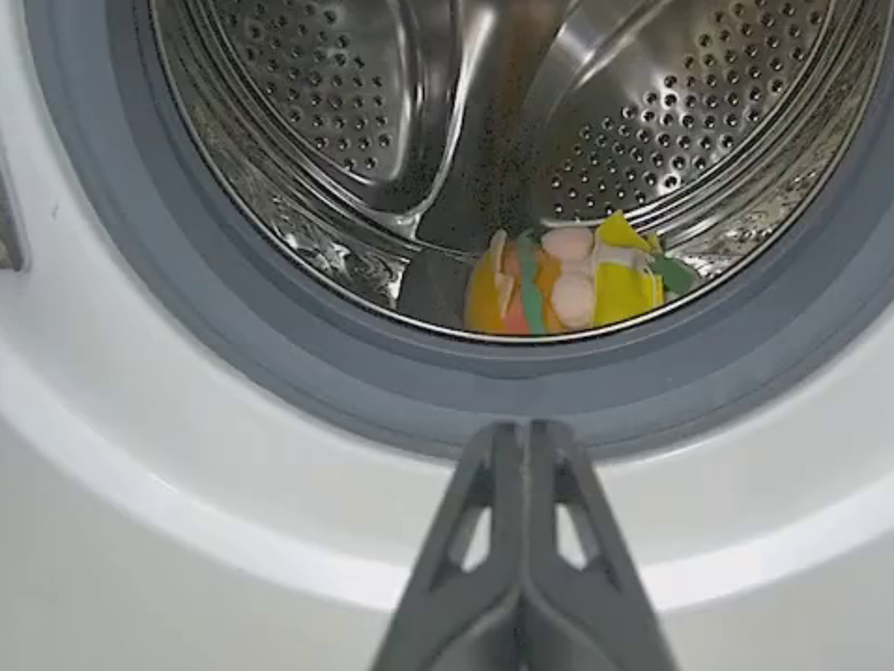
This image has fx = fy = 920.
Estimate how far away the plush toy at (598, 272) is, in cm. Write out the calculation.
True size ≈ 14.1 cm
Edges: (467, 292), (676, 261)
Apparent size = √((676 − 467)² + (292 − 261)²) = 211 px
Depth = focal length × true size / apparent size = 920 × 14.1 / 211 = 61.5 cm
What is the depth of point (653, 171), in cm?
71.7
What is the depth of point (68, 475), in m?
0.392
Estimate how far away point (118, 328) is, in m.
0.376
